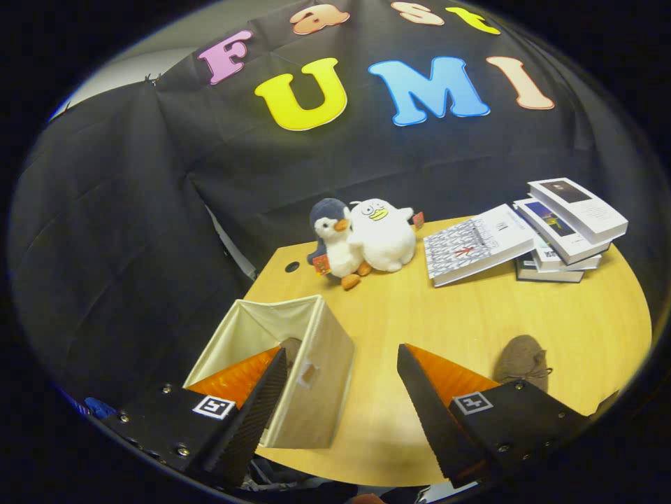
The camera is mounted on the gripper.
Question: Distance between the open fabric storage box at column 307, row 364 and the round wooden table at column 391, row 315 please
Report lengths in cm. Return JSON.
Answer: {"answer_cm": 25.2}

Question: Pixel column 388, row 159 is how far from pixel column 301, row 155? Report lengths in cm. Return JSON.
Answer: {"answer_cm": 31.6}

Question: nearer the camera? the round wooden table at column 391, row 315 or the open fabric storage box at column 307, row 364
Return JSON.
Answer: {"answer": "open fabric storage box"}

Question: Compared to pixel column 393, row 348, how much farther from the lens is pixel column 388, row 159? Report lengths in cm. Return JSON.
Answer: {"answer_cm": 34.0}

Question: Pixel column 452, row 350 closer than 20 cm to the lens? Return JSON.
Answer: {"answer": false}

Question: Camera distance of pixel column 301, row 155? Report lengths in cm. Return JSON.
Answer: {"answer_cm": 78.0}

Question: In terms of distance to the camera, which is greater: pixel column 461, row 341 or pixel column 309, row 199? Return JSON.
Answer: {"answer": "pixel column 309, row 199"}

